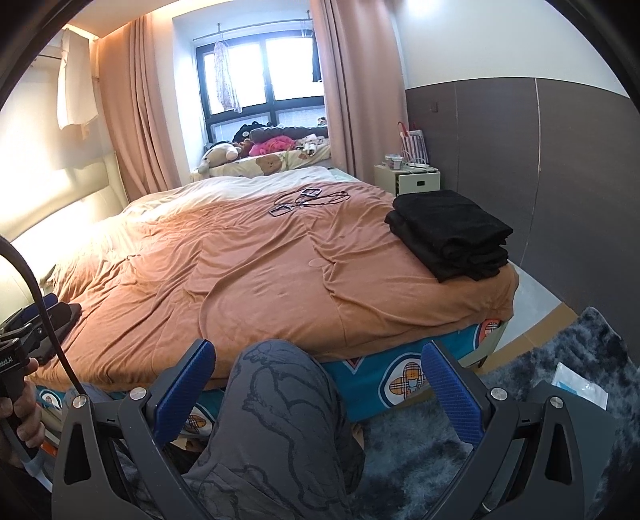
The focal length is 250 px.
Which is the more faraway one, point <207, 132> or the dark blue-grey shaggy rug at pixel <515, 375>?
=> point <207, 132>
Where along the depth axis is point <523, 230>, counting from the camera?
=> 112 cm
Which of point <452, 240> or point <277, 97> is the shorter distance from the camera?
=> point <452, 240>
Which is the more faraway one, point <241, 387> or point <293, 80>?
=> point <293, 80>
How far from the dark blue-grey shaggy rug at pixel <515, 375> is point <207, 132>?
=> 297 cm
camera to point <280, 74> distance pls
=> 211 cm
